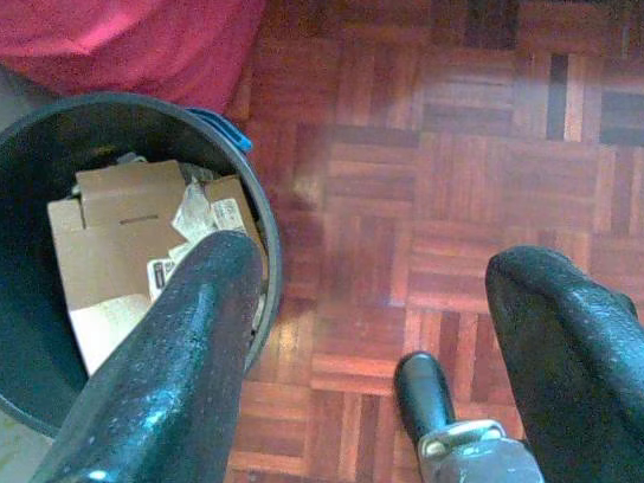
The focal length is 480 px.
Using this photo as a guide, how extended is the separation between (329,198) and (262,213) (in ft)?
0.914

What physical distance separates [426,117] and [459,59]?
0.097m

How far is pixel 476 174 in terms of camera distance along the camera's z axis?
67.3cm

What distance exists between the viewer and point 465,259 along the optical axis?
0.673m

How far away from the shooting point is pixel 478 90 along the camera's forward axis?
67.5 centimetres

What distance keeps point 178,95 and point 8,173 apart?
0.205 meters

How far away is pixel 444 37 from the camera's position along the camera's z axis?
2.219 feet

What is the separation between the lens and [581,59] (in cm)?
66.4

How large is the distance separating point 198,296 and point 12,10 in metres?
0.397

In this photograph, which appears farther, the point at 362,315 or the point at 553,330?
the point at 362,315

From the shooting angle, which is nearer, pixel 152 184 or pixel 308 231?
pixel 152 184

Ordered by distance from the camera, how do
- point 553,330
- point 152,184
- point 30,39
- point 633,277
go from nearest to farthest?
1. point 553,330
2. point 30,39
3. point 152,184
4. point 633,277

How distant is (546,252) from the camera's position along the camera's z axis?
8.9 cm

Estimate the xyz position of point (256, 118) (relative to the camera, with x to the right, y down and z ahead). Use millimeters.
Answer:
(-97, -181, 704)

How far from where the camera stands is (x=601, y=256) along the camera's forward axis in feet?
2.173

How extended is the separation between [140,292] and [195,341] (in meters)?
0.529

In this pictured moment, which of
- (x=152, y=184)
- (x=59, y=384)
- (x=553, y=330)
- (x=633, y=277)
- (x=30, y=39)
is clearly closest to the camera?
(x=553, y=330)

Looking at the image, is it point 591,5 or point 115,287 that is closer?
point 115,287

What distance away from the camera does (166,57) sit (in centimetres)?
52.5

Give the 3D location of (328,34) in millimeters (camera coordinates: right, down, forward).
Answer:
(9, -303, 691)

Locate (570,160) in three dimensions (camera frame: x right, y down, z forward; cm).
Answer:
(35.5, -11.7, 66.5)

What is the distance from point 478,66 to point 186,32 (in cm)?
40.5

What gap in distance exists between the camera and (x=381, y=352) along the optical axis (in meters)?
0.684
